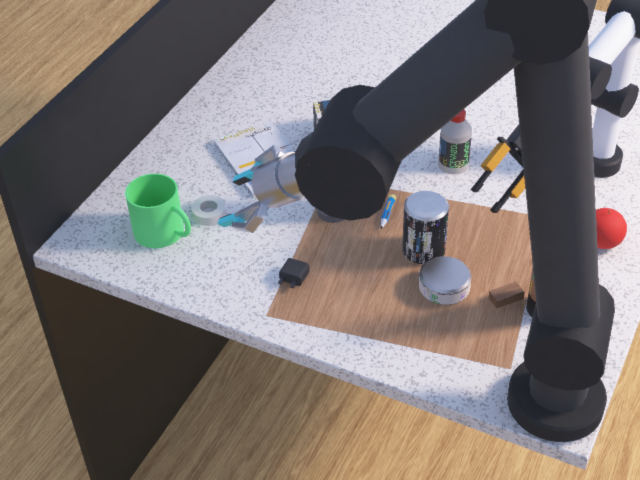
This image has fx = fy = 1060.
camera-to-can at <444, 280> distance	5.7 ft.
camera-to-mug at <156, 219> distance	5.9 ft.
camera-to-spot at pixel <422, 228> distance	5.7 ft.
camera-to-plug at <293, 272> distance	5.8 ft.
